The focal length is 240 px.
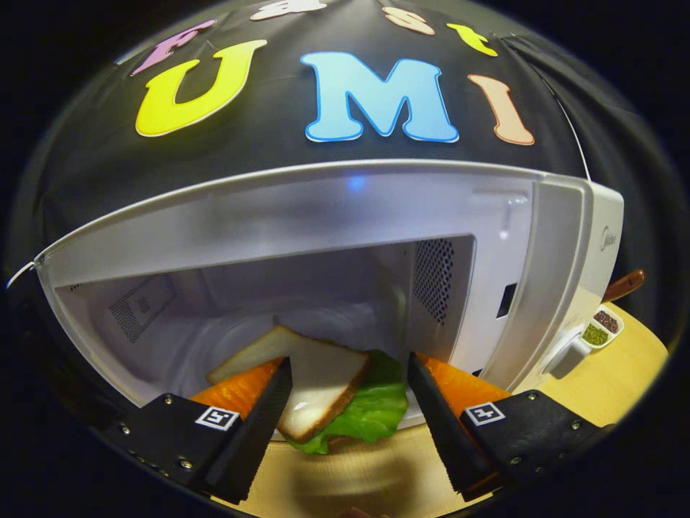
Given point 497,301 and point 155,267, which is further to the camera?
point 497,301

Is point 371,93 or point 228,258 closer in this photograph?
point 228,258

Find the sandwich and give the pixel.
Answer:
(317,388)

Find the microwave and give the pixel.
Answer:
(346, 216)

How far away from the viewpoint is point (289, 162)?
1.208 ft

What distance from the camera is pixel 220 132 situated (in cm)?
32.3

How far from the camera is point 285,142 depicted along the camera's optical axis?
356mm

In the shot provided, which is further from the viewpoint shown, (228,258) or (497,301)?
(497,301)

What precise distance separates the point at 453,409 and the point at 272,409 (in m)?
0.09

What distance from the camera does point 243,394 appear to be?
0.09 metres

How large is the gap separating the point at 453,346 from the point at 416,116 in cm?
48.3

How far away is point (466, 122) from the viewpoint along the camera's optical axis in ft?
1.29

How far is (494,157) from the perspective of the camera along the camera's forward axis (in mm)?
422

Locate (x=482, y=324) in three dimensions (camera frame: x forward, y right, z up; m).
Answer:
(0.110, 0.079, -0.042)

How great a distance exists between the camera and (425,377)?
0.11 meters

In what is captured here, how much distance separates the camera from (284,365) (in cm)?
13.2

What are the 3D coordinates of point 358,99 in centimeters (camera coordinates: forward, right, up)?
(35.2, 2.5, 35.7)

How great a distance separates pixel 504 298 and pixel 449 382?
0.06m

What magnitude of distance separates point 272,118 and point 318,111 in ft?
0.28
